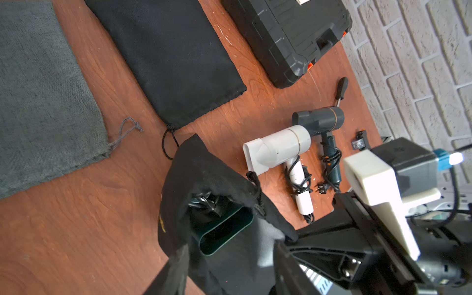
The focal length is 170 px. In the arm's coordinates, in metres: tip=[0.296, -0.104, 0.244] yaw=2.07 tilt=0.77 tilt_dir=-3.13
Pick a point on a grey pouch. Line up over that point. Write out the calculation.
Grey pouch: at (38, 89)
Going straight down, the gripper lands at: (180, 205)
Gap right in the picture ≈ -0.206 m
Gap up in the picture ≈ 0.160 m
Picture right, in the arm's axes = (cos(yaw), sin(yaw)) = (cos(2.07), sin(2.07)) = (-0.479, 0.878)
Picture up, in the arm's axes = (-sin(yaw), cos(yaw)) = (-0.878, -0.479)
Move = gap right × picture right + gap up × picture up = -0.206 × (-0.479, 0.878) + 0.160 × (-0.878, -0.479) = (-0.042, -0.258) m
Target = tip + move = (0.296, -0.104) + (-0.042, -0.258) = (0.254, -0.362) m
Length of the move = √((-0.042)² + (-0.258)²) = 0.261 m
Already lined up (within 0.02 m)? 0.261 ≥ 0.02, so no
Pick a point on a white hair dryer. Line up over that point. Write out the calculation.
White hair dryer: at (278, 150)
Going straight down, the gripper lands at: (180, 205)
Gap right in the picture ≈ 0.177 m
Gap up in the picture ≈ 0.097 m
Picture right, in the arm's axes = (cos(yaw), sin(yaw)) = (cos(2.07), sin(2.07)) = (-0.479, 0.878)
Picture up, in the arm's axes = (-sin(yaw), cos(yaw)) = (-0.878, -0.479)
Move = gap right × picture right + gap up × picture up = 0.177 × (-0.479, 0.878) + 0.097 × (-0.878, -0.479) = (-0.170, 0.109) m
Target = tip + move = (0.296, -0.104) + (-0.170, 0.109) = (0.126, 0.005) m
Length of the move = √((-0.170)² + 0.109²) = 0.202 m
Already lined up (within 0.02 m)? 0.202 ≥ 0.02, so no
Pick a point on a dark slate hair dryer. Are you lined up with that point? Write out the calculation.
Dark slate hair dryer: at (319, 118)
Going straight down, the gripper lands at: (180, 205)
Gap right in the picture ≈ 0.314 m
Gap up in the picture ≈ 0.185 m
Picture right, in the arm's axes = (cos(yaw), sin(yaw)) = (cos(2.07), sin(2.07)) = (-0.479, 0.878)
Picture up, in the arm's axes = (-sin(yaw), cos(yaw)) = (-0.878, -0.479)
Move = gap right × picture right + gap up × picture up = 0.314 × (-0.479, 0.878) + 0.185 × (-0.878, -0.479) = (-0.313, 0.187) m
Target = tip + move = (0.296, -0.104) + (-0.313, 0.187) = (-0.017, 0.083) m
Length of the move = √((-0.313)² + 0.187²) = 0.365 m
Lined up (within 0.02 m)? 0.365 ≥ 0.02, so no
